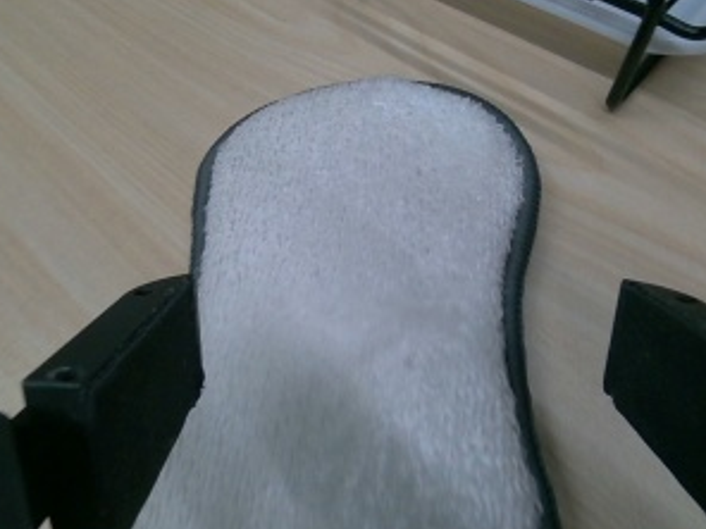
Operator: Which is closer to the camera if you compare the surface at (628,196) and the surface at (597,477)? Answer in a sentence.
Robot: Between the surface at (597,477) and the surface at (628,196), the nearer to the camera turns out to be the surface at (597,477).
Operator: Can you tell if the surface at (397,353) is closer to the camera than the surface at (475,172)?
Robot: yes
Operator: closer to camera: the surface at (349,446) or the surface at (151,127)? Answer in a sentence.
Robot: Between the surface at (349,446) and the surface at (151,127), the one that comes first in depth is the surface at (349,446).
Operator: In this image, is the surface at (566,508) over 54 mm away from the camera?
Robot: yes
